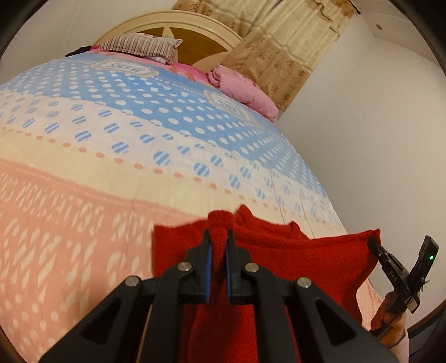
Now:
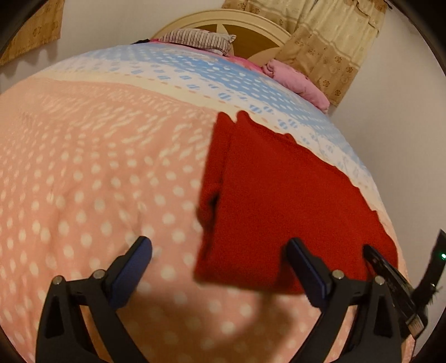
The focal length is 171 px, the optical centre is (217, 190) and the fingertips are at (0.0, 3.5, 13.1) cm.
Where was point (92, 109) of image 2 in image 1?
[7, 236]
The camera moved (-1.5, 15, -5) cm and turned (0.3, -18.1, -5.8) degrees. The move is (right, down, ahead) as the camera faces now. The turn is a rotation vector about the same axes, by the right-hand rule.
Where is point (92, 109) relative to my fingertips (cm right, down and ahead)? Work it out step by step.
Match in image 1: (7, 236)
Lens distortion: too large to triangulate
Depth ≈ 18.3 cm
Right of the camera ≈ -18.6 cm
Down from the camera ≈ -12.1 cm
From the fingertips = (right, down, depth) - fingertips = (-18.6, -12.1, 18.3) - (0.0, 3.5, 13.1) = (-18.6, -15.6, 5.2) cm
If I closed now, would that point be between the fingertips? no
